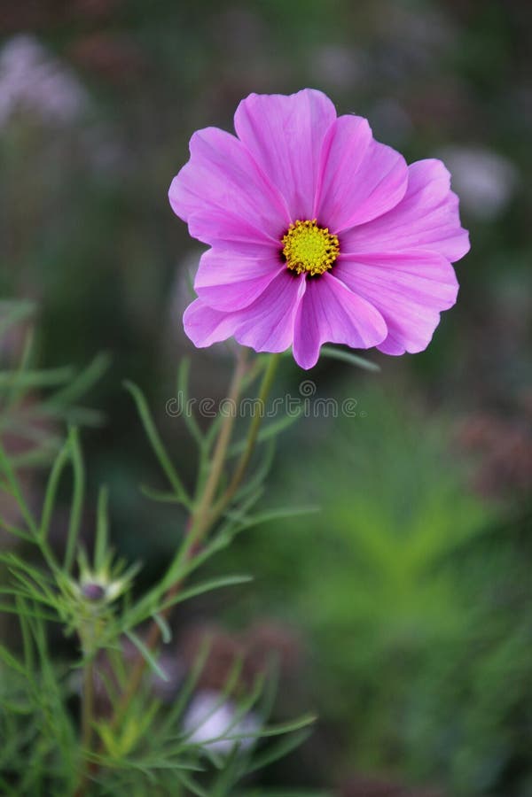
* **far object the pink petal at column 286, row 142 vs the blurred white flower at column 481, row 179:** The blurred white flower
* **the pink petal at column 286, row 142 width (real):** 2.1 cm
* **the pink cosmos flower at column 316, row 232 span across:** 6.9 cm
* **object width the blurred white flower at column 481, row 179:** 5.9 cm
* **estimated width of the flower disc florets:** 1.3 cm
* **object width the green stem at column 193, row 532:** 0.4 cm
* **the pink petal at column 286, row 142 len:** 2.9 cm
